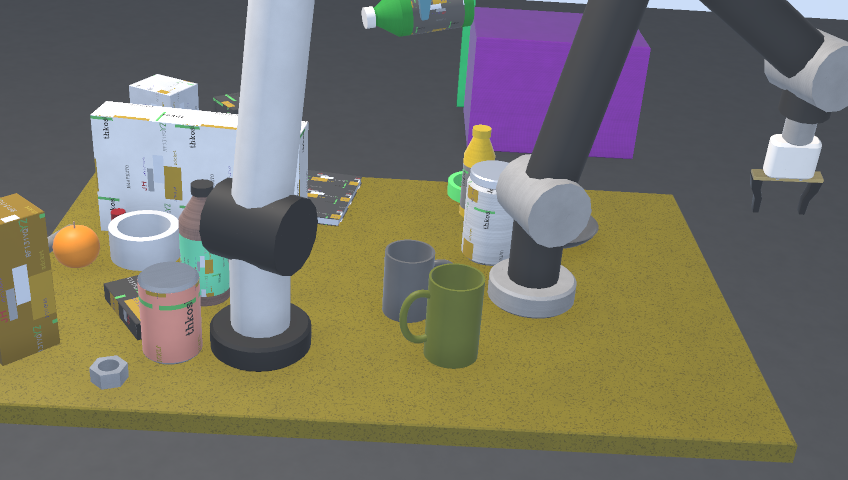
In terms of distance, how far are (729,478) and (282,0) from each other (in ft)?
5.379

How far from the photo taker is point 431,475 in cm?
225.4

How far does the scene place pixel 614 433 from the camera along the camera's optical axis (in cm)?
122.0

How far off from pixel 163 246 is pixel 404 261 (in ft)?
1.153

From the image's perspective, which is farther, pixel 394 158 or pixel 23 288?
pixel 394 158

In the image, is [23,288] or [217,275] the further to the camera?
[217,275]

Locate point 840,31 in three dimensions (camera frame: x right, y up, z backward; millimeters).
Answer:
(2323, 1163, -5774)

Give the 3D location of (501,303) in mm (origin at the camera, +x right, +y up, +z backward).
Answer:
(108, -89, -1447)

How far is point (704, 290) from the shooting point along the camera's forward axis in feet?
5.051

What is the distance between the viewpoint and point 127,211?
1570 mm

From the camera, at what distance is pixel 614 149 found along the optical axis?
3.904 m

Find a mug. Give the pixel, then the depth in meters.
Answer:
(407, 277), 1.376 meters

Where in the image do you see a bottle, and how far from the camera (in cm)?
[410, 20], 147.2 cm

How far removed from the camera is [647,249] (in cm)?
164.7

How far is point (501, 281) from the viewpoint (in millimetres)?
1455

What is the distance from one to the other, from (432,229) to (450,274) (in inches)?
13.29

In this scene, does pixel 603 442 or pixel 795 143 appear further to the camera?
pixel 795 143

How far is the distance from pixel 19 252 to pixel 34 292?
6.1 cm

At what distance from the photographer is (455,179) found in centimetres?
180.0
